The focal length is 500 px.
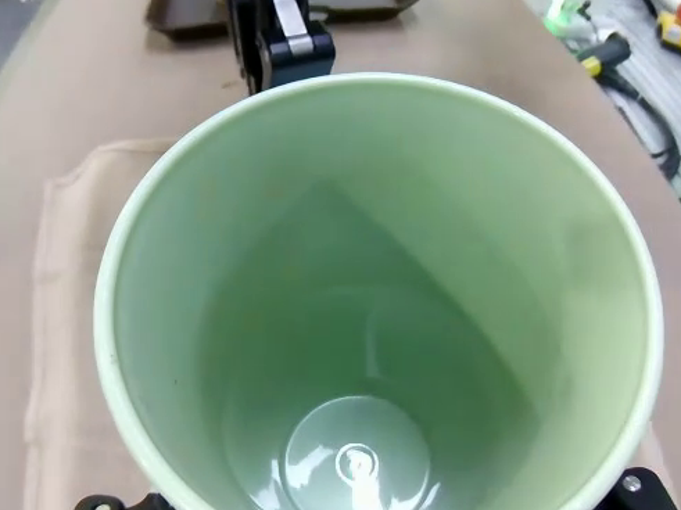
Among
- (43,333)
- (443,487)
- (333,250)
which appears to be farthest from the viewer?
(43,333)

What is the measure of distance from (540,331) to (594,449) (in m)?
0.044

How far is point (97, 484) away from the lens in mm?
219

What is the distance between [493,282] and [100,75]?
0.453 m

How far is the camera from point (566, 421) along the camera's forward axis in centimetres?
9.7

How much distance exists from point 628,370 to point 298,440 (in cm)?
12.9

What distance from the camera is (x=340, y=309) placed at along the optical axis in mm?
155

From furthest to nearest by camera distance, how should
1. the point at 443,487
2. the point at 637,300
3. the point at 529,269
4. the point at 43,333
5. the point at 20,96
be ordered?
the point at 20,96 → the point at 43,333 → the point at 443,487 → the point at 529,269 → the point at 637,300

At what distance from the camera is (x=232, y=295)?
126 mm

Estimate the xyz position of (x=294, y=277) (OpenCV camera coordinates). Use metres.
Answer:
(-0.013, 0.006, 0.141)

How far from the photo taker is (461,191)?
0.118m

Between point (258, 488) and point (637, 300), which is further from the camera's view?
point (258, 488)

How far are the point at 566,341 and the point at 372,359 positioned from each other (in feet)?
0.257

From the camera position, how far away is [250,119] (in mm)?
102

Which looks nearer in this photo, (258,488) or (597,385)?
(597,385)

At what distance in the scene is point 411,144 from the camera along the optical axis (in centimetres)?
11.4

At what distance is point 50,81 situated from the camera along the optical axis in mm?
436

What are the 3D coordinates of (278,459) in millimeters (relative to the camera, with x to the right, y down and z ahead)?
(-22, 73, 169)

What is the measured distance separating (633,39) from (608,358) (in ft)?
3.289

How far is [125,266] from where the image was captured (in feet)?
0.275

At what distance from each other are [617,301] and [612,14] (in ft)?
3.515

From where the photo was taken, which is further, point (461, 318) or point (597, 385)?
point (461, 318)

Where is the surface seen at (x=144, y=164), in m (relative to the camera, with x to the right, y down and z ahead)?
(-0.137, -0.064, 0.332)
